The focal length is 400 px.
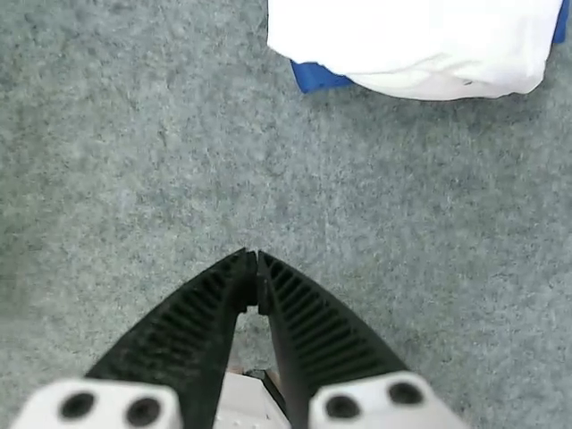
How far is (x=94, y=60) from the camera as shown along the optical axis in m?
0.239

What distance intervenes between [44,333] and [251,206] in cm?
14.4

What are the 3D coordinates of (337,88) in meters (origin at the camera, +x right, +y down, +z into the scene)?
(0.034, -0.074, 0.249)

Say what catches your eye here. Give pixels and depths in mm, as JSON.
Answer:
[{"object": "blue shirt", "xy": [313, 77], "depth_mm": 226}, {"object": "white shirt", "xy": [420, 39], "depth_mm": 202}]

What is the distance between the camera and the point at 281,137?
0.247 meters

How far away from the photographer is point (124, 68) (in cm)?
24.0

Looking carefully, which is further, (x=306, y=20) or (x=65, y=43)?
(x=65, y=43)

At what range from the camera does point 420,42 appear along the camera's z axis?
202 millimetres

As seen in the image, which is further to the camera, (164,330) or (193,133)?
(193,133)

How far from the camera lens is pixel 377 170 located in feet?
0.828

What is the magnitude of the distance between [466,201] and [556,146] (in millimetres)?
70

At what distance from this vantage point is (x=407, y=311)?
256mm

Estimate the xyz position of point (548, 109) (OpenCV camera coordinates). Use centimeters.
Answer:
(17.1, -6.4, 26.1)

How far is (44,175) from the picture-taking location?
9.40 inches

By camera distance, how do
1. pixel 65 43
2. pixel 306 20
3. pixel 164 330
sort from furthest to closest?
pixel 65 43 > pixel 306 20 > pixel 164 330

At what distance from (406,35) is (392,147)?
0.230 feet

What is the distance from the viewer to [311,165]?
0.816 feet

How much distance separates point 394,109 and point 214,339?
0.202 m
